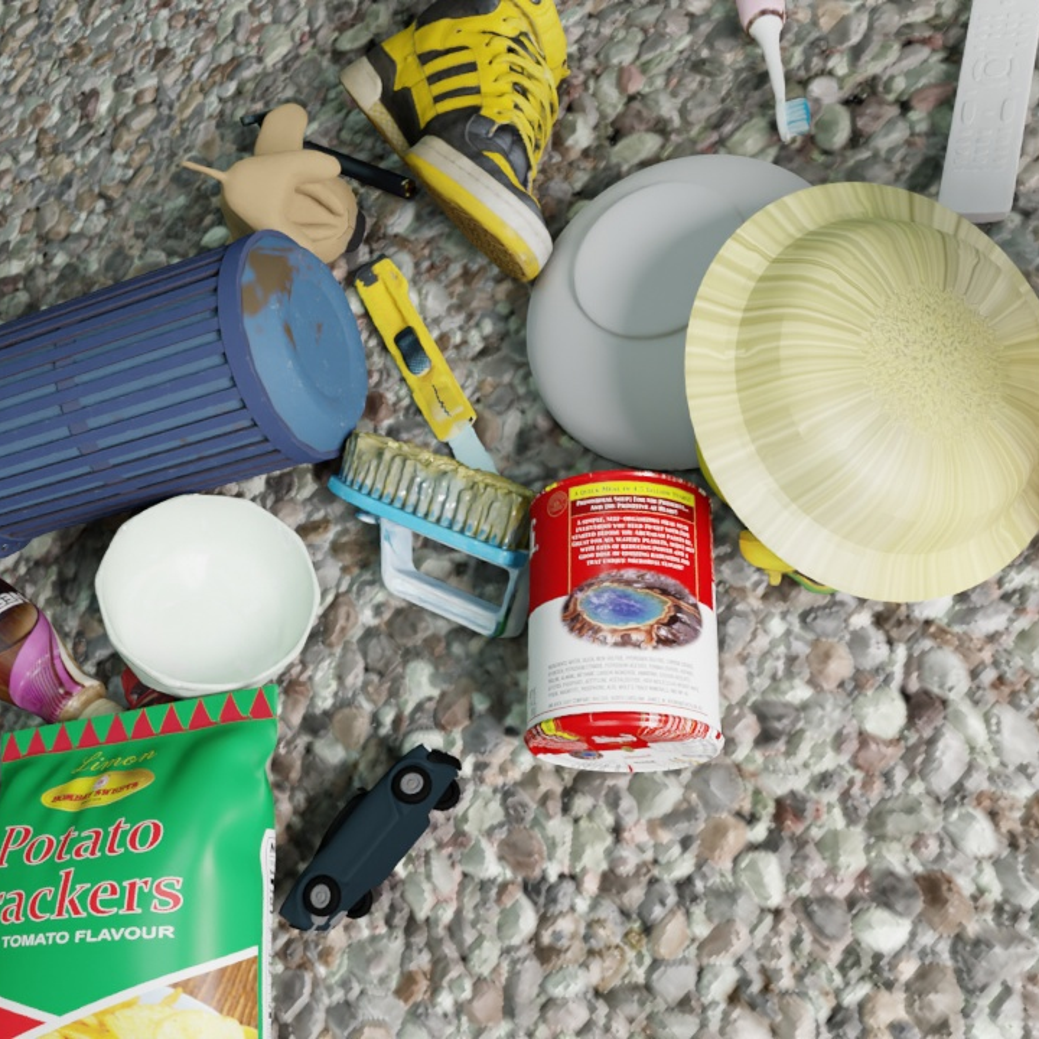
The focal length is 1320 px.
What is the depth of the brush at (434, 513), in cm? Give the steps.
Opposite edges: (327, 484), (527, 571)
Real size parallel to the image plane ≈ 11.4 cm
Size in the image = √((527 − 327)² + (571 − 484)²) = 218 px
Distance from the camera = focal length × real size / size in the image = 1320 × 11.4 / 218 = 69.0 cm
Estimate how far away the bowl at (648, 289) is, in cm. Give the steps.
Opposite edges: (727, 154), (606, 458)
Real size parallel to the image plane ≈ 16.5 cm
Size in the image = √((727 − 606)² + (458 − 154)²) = 327 px
Distance from the camera = focal length × real size / size in the image = 1320 × 16.5 / 327 = 66.6 cm
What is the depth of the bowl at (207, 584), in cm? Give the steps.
Opposite edges: (94, 593), (320, 593)
Real size parallel to the image plane ≈ 12.2 cm
Size in the image = 320 − 94 = 226 px
Distance from the camera = focal length × real size / size in the image = 1320 × 12.2 / 226 = 71.3 cm
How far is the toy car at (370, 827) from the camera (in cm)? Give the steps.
Opposite edges: (443, 752), (298, 929)
Real size parallel to the image plane ≈ 11.1 cm
Size in the image = √((443 − 298)² + (929 − 752)²) = 229 px
Distance from the camera = focal length × real size / size in the image = 1320 × 11.1 / 229 = 64.0 cm
